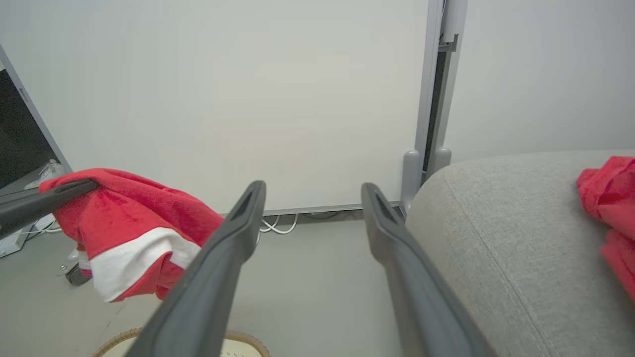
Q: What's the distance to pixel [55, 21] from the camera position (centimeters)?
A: 48.1cm from the camera.
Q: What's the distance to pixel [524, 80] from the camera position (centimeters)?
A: 51.7cm from the camera.
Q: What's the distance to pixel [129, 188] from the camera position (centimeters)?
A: 21.0cm from the camera.
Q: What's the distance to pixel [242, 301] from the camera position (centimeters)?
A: 57.5cm from the camera.
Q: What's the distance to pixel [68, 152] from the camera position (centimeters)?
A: 64.6cm from the camera.
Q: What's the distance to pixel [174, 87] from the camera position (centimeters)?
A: 55.2cm from the camera.
